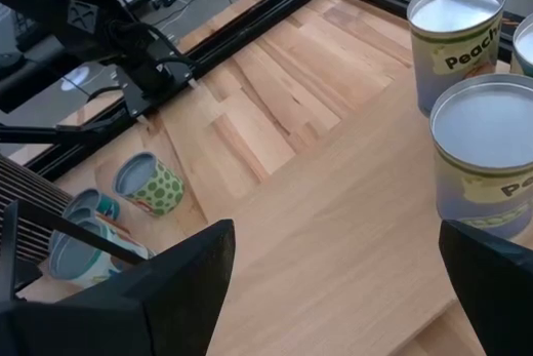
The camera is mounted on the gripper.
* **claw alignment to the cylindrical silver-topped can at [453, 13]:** Right by 0.095 meters, up by 0.081 meters.
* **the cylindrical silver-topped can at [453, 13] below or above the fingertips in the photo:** Above.
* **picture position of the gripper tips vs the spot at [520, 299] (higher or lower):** Higher.
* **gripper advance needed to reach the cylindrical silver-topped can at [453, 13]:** 0.173 meters.
